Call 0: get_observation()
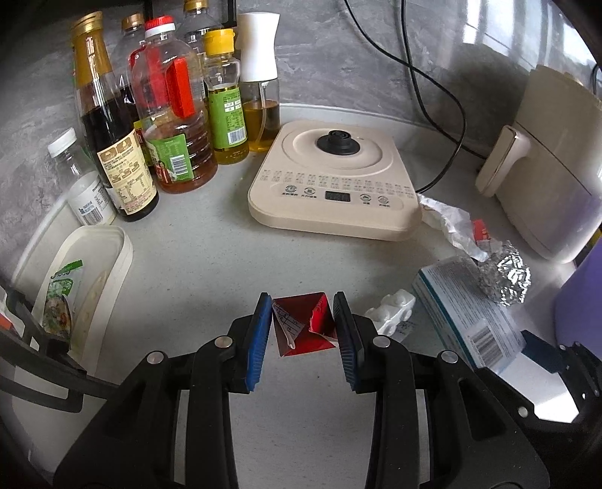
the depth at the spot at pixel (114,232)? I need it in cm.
18.7 centimetres, roughly.

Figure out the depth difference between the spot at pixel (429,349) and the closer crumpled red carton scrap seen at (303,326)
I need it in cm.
About 4.6 centimetres.

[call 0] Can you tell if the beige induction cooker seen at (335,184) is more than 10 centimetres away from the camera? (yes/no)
Yes

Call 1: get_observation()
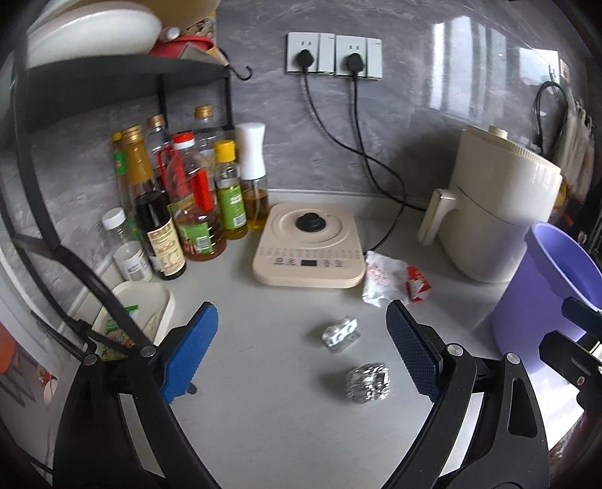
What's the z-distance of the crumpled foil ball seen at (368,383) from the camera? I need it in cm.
The depth is 19.1 centimetres.

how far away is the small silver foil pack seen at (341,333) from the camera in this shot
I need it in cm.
It's about 25.3 centimetres away.

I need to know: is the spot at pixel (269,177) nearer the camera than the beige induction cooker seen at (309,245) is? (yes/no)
No

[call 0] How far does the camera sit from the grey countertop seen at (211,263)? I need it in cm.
Close to 19.1 centimetres.

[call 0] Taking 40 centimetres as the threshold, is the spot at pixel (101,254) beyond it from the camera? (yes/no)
No

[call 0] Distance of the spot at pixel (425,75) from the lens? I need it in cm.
I'd say 22.6 centimetres.

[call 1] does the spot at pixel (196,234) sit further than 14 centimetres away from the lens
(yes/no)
Yes

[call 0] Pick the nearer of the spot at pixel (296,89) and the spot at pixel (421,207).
The spot at pixel (421,207), I think.

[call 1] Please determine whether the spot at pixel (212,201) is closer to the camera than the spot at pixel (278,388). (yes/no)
No

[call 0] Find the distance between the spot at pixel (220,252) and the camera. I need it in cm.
Around 20.0 centimetres.

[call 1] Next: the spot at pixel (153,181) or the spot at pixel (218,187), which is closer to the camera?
That would be the spot at pixel (153,181).

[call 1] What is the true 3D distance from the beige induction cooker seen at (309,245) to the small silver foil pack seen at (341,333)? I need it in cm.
Somewhere around 16.5 centimetres.

